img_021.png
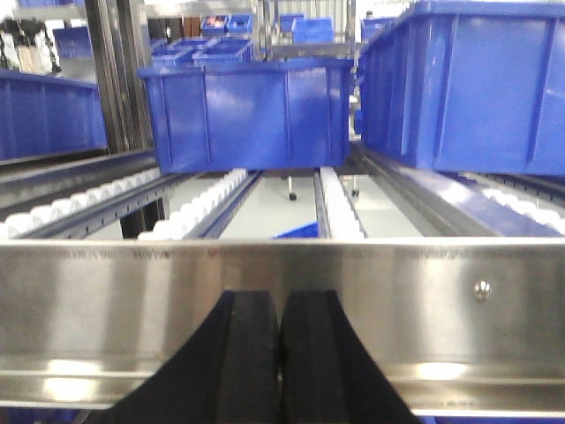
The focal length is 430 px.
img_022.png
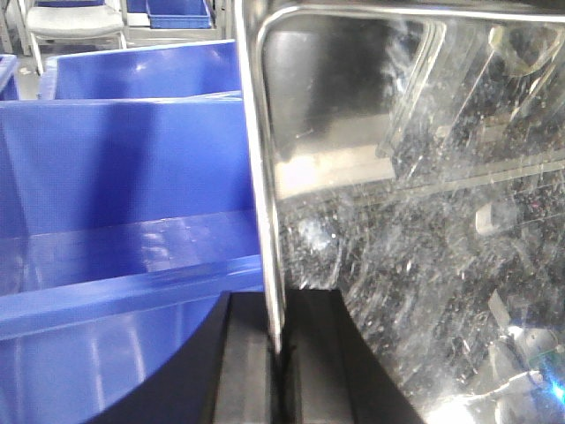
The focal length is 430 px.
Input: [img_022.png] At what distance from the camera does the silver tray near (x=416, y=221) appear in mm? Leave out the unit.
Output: 176
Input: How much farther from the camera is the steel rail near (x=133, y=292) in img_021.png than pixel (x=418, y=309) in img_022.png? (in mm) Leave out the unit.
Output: 54
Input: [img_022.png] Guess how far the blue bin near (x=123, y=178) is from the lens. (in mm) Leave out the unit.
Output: 553
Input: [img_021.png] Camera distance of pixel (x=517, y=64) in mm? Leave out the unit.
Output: 439
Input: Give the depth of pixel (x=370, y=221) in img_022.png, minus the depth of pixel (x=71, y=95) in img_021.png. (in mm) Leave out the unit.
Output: -752
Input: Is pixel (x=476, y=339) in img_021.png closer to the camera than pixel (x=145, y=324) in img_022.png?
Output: yes
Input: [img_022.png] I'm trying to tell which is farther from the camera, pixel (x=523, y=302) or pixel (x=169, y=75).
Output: pixel (x=169, y=75)
